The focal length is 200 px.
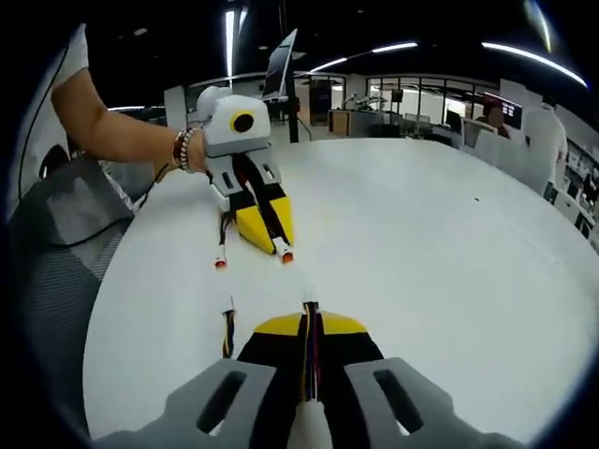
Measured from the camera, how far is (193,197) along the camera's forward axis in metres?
0.298

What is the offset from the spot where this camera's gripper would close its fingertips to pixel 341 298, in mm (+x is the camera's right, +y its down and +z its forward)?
(14, -3, 10)

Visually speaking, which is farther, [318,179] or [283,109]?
[283,109]

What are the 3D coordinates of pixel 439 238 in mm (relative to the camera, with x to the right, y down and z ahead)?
(149, 12, 186)

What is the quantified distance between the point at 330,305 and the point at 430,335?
78mm

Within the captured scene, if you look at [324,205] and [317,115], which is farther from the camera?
[317,115]

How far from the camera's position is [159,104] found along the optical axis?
3.633 metres

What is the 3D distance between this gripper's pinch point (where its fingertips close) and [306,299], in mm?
16

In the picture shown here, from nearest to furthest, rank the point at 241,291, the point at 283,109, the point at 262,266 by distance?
the point at 241,291 → the point at 262,266 → the point at 283,109

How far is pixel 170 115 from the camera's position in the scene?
4.021 meters

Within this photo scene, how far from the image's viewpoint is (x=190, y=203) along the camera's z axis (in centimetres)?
27.9

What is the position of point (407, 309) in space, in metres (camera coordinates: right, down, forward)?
(0.075, 0.060, 0.124)

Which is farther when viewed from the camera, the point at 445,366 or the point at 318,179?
the point at 318,179

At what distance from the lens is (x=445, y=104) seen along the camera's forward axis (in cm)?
357.0

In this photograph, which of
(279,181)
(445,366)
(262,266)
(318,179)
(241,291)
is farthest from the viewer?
(318,179)

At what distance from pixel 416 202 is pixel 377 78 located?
6757mm

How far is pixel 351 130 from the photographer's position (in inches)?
164.60

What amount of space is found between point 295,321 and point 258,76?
632.6cm

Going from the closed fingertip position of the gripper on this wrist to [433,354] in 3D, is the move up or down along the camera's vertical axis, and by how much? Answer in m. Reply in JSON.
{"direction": "down", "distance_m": 0.028}

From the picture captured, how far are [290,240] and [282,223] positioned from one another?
0.018m

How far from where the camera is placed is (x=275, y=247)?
0.177 meters

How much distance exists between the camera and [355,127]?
4160 millimetres

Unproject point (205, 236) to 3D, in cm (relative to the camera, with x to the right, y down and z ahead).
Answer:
(-11.6, 0.9, 20.6)

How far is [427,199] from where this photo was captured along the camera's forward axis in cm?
26.3

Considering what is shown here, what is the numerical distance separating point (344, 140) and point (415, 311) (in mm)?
625

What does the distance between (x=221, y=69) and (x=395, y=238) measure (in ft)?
20.305

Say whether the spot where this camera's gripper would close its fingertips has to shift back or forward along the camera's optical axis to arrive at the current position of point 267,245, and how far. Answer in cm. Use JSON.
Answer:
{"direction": "forward", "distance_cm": 4.6}
